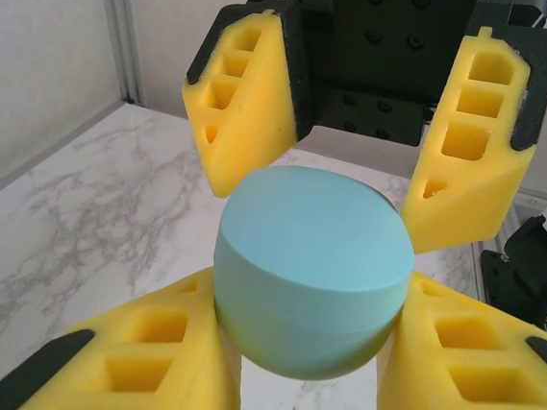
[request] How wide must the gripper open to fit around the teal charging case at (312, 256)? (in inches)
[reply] about 1.4 in
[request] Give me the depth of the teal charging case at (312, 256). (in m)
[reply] about 0.061 m
